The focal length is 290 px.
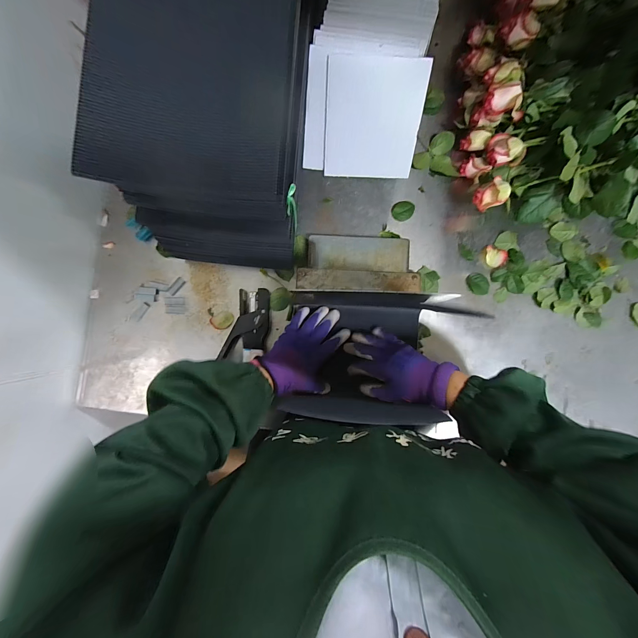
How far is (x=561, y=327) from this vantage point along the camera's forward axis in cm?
53.7

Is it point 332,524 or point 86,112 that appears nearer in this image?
point 332,524

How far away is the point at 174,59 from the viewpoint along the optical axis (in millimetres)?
327

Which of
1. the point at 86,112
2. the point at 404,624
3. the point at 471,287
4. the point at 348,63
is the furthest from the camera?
the point at 471,287

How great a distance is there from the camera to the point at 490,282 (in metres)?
0.533

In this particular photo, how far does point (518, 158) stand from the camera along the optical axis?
47.9cm

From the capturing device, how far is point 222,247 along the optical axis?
1.490 feet

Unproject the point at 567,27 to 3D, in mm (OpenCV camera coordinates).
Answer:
(382, -448, 442)

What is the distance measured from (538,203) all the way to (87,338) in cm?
83.3

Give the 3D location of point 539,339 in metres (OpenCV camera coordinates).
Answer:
(0.411, 0.038, 0.535)

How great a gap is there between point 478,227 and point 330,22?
399 millimetres

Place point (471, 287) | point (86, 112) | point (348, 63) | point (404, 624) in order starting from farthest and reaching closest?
point (471, 287) > point (348, 63) > point (86, 112) > point (404, 624)

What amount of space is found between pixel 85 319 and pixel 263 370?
364mm

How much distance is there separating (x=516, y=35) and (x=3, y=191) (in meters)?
0.746

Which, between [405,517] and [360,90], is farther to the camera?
[360,90]

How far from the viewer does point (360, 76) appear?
0.444m

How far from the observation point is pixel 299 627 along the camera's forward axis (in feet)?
0.434

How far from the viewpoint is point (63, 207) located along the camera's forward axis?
1.463 feet

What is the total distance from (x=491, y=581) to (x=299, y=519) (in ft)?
0.355

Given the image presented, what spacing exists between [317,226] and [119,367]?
16.94 inches

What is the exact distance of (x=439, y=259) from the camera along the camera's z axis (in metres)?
0.540

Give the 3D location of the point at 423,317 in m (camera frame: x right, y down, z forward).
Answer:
(0.195, -0.004, 0.537)

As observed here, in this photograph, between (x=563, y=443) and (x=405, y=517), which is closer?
(x=405, y=517)
